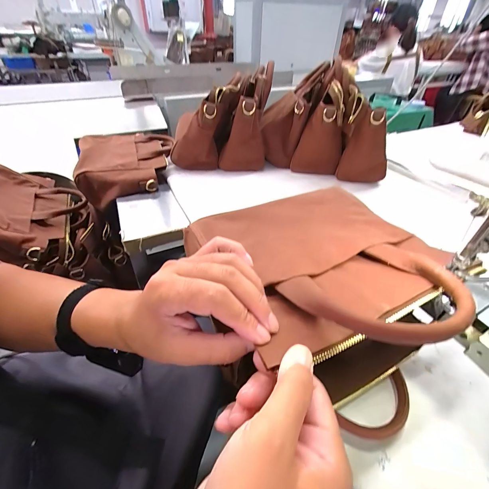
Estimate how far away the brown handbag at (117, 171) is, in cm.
70.6
